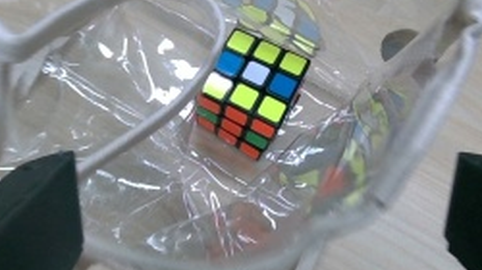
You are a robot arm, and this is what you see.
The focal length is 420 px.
In the real world, how wide is the scrambled puzzle cube? (in centimeters)
Somewhere near 5.5 centimeters.

how far is it the bag at (189, 213) to the scrambled puzzle cube at (249, 97)
(in centimeters)
They're about 8.8 centimeters apart.

Say the depth of the bag. (in centimeters)
It's roughly 28.5 centimeters from the lens.

